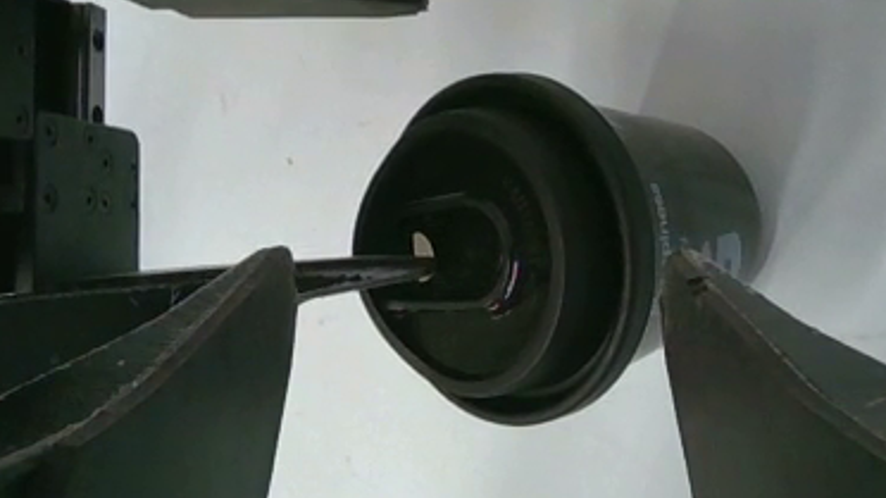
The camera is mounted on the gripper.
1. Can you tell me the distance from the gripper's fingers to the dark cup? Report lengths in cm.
6.5 centimetres
